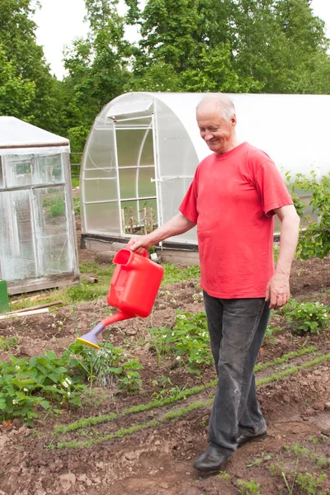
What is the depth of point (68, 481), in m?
2.844
